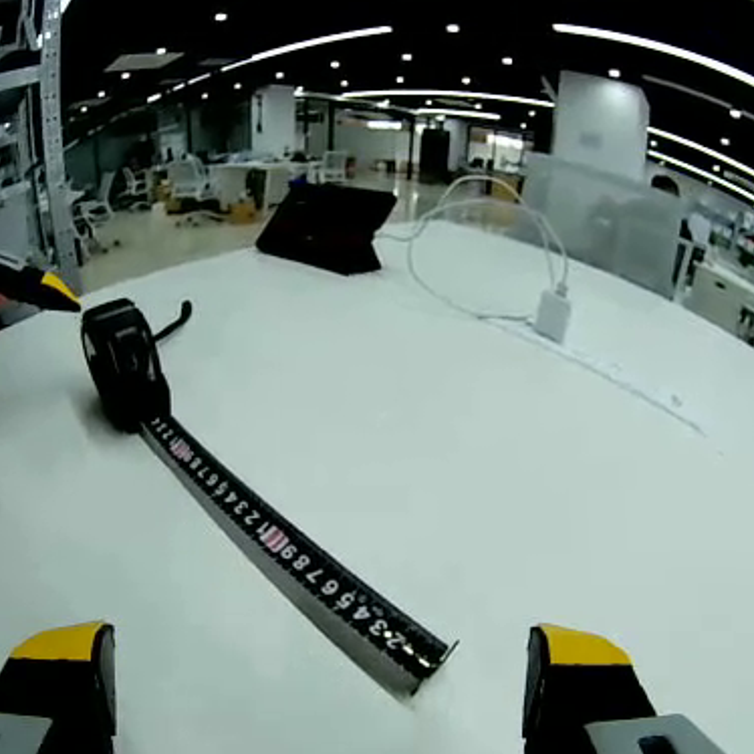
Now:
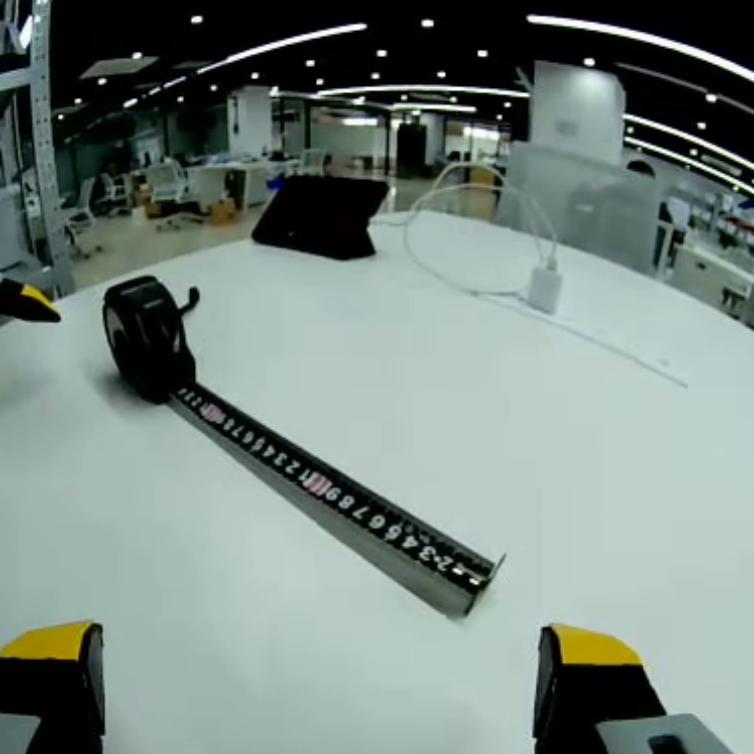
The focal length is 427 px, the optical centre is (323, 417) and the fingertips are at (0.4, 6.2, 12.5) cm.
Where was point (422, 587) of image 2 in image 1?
[369, 663]
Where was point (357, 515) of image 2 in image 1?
[311, 578]
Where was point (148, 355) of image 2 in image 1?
[121, 384]
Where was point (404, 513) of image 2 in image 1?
[358, 580]
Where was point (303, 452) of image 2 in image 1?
[263, 504]
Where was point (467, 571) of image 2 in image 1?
[417, 651]
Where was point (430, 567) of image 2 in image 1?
[378, 644]
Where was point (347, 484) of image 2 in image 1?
[304, 543]
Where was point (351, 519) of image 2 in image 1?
[304, 583]
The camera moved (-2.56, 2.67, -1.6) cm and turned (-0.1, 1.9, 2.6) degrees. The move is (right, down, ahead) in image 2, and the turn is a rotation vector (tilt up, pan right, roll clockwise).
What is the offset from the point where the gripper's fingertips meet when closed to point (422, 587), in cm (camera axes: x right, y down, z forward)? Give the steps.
Match in image 1: (369, 663)
Lens distortion: too large to triangulate
Depth ≈ 18.0 cm
Right of the camera ≈ 4.5 cm
Down from the camera ≈ 7.8 cm
Offset = (right, down, depth) - fingertips = (4.5, 7.8, 18.0) - (0.4, 6.2, 12.5) = (4.1, 1.6, 5.5) cm
Between the fingers? no
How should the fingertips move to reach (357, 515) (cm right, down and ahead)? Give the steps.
Match in image 1: (311, 578)
Lens distortion: too large to triangulate
Depth ≈ 20.6 cm
Right of the camera = (x - centre x) × depth / focal length = (357 - 323) × 20.6 / 427 = 1.6 cm
Down from the camera = (y - centre y) × depth / focal length = (515 - 417) × 20.6 / 427 = 4.7 cm
Offset = (right, down, depth) - fingertips = (1.6, 4.7, 20.6) - (0.4, 6.2, 12.5) = (1.2, -1.5, 8.1) cm
Between the fingers? no
